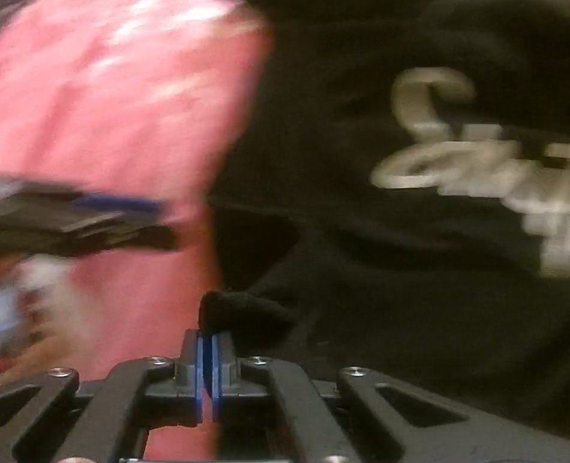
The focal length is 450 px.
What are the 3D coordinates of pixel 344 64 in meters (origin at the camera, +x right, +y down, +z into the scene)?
(0.041, -0.106, 0.274)

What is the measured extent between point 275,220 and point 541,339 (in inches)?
6.38

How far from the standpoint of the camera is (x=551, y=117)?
21.0cm

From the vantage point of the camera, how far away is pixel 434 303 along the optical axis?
21.4 centimetres

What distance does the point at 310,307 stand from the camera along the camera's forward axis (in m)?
0.237

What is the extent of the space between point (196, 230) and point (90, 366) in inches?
4.71

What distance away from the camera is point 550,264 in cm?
19.9

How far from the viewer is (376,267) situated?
23.2cm

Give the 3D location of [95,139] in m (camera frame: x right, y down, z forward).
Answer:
(-0.160, -0.080, 0.353)

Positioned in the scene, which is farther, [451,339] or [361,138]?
[361,138]

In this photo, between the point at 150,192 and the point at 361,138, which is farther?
the point at 150,192

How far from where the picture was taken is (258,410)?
9.3 centimetres

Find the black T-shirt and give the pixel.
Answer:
(421,241)

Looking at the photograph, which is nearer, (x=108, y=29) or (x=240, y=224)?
(x=240, y=224)

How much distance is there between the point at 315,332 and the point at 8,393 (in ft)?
0.575

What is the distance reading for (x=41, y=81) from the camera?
1.430ft

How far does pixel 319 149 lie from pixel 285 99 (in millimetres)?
47

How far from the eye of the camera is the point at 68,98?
39.6cm
